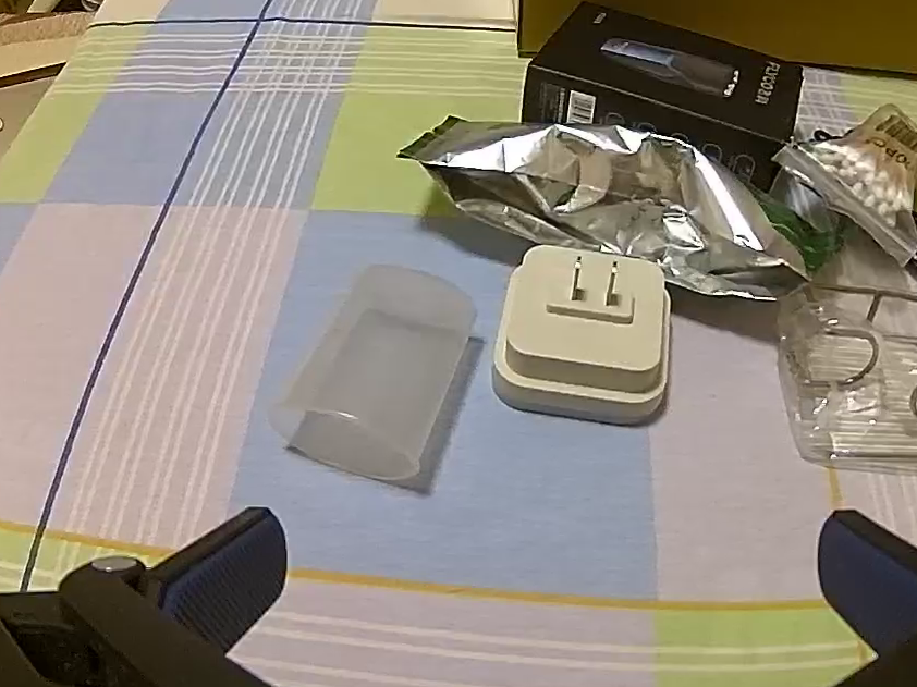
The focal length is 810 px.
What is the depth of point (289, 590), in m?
0.248
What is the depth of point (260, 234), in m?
0.348
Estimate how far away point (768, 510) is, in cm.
28.1
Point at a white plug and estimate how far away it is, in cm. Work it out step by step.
Position in the image: (582, 332)
Endpoints: (499, 323), (669, 347)
Size in pixels = √((669 - 499)² + (347 - 323)²) = 172 px
Actual size ≈ 6.2 cm
Depth = focal length · actual size / size in pixels = 810 · 6.2 / 172 = 29.2 cm
